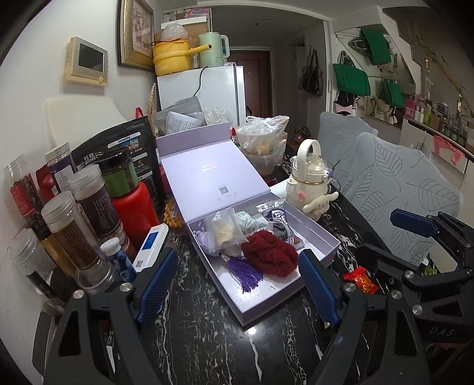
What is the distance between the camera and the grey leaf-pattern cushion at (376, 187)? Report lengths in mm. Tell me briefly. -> Maybe 461 millimetres.
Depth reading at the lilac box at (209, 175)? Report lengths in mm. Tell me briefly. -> 448 millimetres or so.
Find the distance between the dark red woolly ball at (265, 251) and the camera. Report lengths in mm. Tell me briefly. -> Roughly 304 millimetres from the viewpoint.
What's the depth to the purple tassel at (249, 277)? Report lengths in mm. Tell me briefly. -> I'd say 311 millimetres.
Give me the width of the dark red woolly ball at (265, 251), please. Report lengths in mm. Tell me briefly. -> I'd estimate 68 millimetres.
